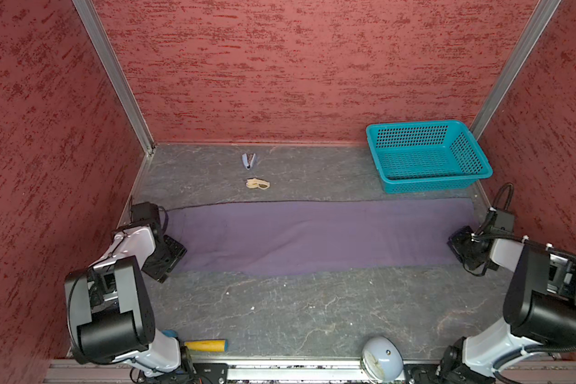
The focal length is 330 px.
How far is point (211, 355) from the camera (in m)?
0.793
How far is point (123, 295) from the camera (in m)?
0.461
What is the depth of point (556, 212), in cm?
85.5
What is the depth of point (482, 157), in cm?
107.3
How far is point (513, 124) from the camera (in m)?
1.027
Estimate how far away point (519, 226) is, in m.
0.995
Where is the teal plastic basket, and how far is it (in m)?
(427, 154), 1.214 m
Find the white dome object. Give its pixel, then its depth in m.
(380, 356), 0.716 m
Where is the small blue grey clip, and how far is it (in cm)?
(247, 159), 117.1 cm
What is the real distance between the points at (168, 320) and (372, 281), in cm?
54.4
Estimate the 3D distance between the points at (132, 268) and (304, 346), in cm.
50.7
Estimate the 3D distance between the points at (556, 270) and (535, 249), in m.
0.054
